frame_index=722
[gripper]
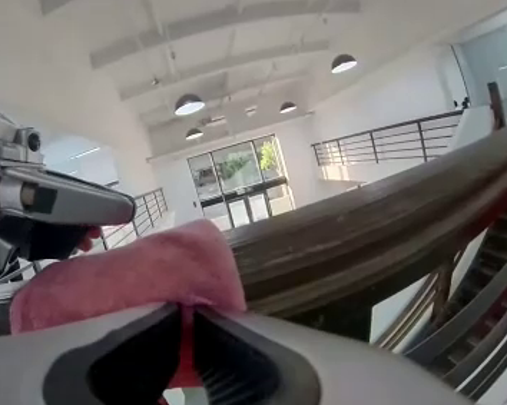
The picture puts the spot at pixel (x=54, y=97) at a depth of 1.54 m.
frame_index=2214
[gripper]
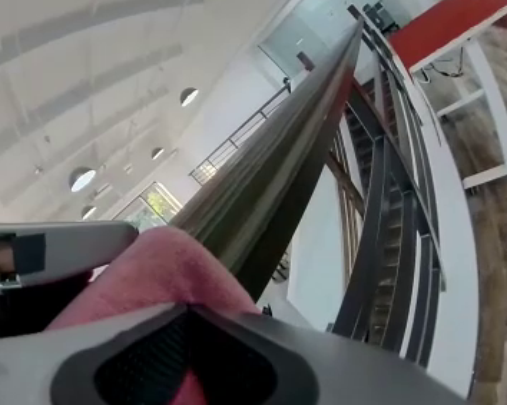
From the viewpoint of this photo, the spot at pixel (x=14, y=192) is 2.33 m away.
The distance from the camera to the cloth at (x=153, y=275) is 0.10 m.
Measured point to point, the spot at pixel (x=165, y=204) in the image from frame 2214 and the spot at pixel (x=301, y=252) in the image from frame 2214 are 5.09 m apart.
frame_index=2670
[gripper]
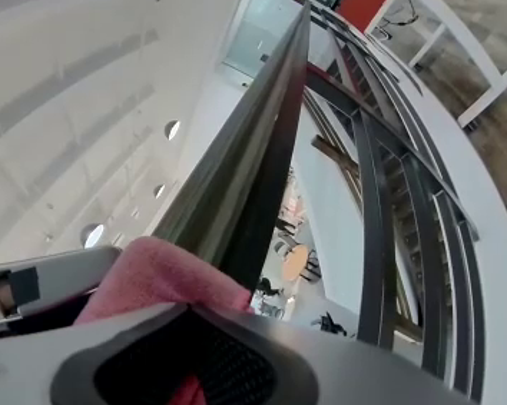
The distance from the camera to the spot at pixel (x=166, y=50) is 3.78 m.
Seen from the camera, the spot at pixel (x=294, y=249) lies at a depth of 5.01 m.
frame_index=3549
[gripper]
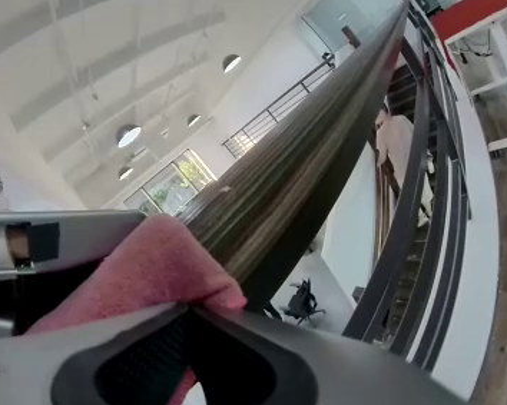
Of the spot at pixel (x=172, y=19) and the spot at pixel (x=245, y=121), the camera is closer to the spot at pixel (x=172, y=19).
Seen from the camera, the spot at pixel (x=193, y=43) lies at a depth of 3.90 m.
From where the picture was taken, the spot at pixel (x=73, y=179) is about 4.12 m away.
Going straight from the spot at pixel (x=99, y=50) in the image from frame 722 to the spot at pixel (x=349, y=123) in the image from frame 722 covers 5.39 m.
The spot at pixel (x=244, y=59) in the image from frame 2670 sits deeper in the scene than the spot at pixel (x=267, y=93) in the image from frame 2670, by 4.53 m.
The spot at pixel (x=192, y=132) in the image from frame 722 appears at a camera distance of 5.05 m.
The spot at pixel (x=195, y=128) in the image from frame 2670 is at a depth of 5.27 m.
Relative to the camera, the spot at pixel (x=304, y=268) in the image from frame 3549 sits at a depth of 4.65 m.
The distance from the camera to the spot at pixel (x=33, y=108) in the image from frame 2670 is 1.64 m.
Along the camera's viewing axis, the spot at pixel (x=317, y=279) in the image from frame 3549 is 4.18 m out.
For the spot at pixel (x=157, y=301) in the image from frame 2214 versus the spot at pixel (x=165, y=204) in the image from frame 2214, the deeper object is the spot at pixel (x=165, y=204) in the image from frame 2214.
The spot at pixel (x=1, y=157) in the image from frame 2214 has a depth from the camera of 1.74 m.
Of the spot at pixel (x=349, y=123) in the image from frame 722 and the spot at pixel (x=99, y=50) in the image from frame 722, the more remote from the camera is the spot at pixel (x=349, y=123) in the image from frame 722.
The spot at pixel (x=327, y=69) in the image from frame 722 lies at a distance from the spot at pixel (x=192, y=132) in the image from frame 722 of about 3.48 m.
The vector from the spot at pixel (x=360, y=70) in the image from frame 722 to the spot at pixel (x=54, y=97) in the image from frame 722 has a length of 5.44 m.
